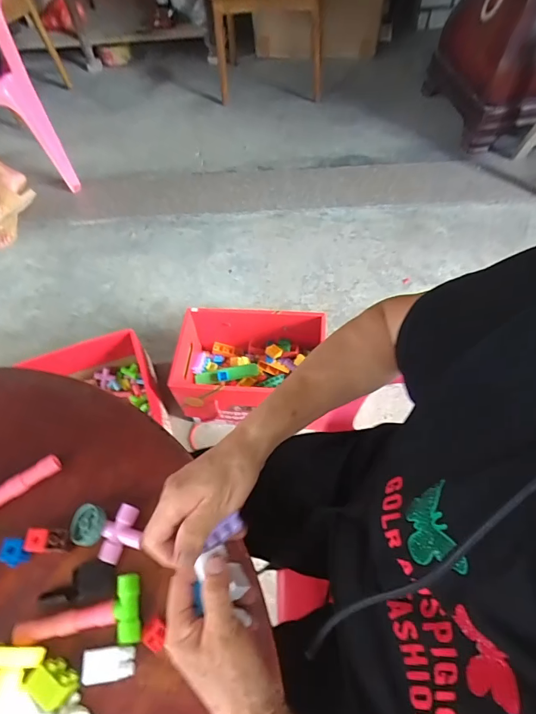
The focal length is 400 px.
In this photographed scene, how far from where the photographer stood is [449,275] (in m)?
1.351

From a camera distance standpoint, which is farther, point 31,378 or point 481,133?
point 481,133

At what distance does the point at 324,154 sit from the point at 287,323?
1195mm

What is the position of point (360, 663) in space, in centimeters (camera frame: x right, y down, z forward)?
(9.3, 30.9, 40.3)

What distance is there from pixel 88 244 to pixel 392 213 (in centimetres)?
122.8

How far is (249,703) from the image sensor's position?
0.265 meters

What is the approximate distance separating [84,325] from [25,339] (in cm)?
21.0

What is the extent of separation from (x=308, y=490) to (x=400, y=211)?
4.373 feet

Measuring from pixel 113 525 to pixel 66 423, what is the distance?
5.91 inches

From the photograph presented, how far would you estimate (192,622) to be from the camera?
0.983 feet

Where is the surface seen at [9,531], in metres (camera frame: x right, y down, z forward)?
(-0.289, 0.195, 0.448)

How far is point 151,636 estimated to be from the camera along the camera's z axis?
0.375 metres

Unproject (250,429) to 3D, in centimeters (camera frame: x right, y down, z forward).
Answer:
(-1.4, 6.1, 33.6)

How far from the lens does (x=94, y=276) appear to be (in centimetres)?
149.2

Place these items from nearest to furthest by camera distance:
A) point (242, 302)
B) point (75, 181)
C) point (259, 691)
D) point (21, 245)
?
point (259, 691) < point (242, 302) < point (21, 245) < point (75, 181)

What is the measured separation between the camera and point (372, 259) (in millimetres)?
1405

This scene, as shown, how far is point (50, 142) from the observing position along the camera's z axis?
1.838 metres

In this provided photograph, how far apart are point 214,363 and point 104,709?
86.2 centimetres

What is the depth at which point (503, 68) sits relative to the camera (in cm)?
146.1

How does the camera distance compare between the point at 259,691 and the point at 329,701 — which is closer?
the point at 259,691

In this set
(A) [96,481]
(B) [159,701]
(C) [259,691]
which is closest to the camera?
(C) [259,691]

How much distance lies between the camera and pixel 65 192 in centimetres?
203.7

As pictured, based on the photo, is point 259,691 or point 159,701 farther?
point 159,701
